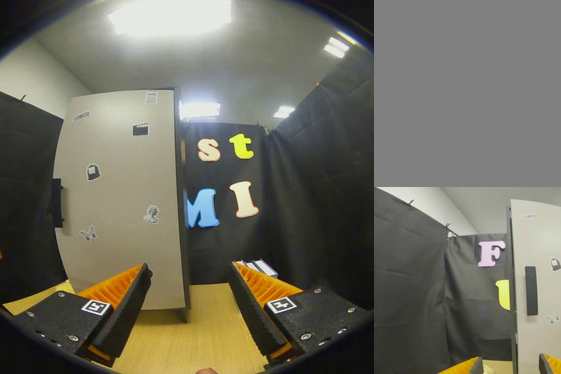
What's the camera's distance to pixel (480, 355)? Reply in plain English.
It's 1.071 m away.
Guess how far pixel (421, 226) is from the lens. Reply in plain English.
Its depth is about 1.145 m.
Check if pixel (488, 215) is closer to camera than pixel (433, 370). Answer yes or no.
No.
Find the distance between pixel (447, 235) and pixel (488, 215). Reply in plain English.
About 1.778 m, straight-line.
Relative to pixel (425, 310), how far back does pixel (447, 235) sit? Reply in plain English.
Around 0.461 m, I think.
